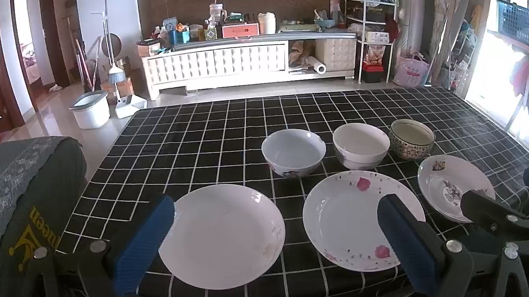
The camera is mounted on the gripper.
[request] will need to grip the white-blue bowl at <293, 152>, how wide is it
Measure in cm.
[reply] 11 centimetres.
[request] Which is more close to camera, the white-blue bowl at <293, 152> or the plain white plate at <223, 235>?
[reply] The plain white plate.
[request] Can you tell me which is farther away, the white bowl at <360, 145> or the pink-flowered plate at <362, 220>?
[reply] The white bowl.
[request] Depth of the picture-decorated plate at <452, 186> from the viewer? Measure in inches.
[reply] 14 inches.
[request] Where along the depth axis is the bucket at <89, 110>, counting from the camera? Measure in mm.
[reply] 1303 millimetres.
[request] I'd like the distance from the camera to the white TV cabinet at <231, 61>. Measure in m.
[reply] 1.75 metres.
